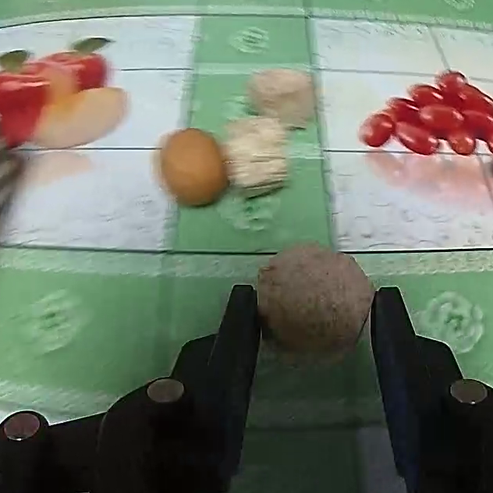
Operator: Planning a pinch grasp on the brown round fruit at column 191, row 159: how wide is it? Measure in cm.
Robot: 2.3 cm
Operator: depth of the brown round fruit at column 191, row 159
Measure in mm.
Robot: 159 mm
